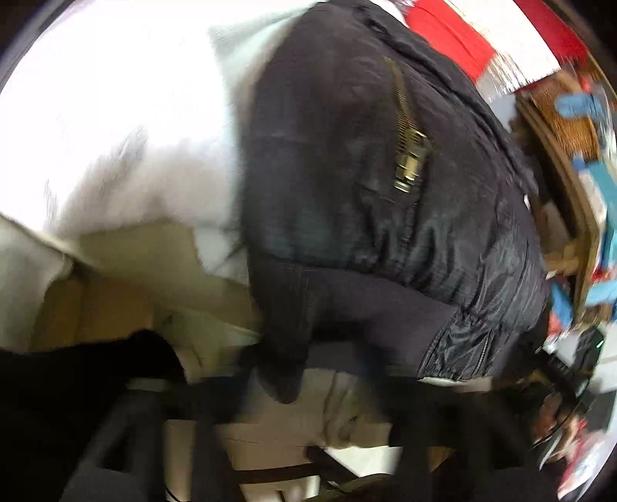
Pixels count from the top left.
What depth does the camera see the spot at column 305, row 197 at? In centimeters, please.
9.9

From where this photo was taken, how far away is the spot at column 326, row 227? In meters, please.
0.100

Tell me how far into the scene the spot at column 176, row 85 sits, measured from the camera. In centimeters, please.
9.9

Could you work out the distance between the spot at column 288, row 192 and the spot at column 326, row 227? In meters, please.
0.022

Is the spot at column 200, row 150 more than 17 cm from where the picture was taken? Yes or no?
No

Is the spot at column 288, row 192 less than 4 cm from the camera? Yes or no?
No

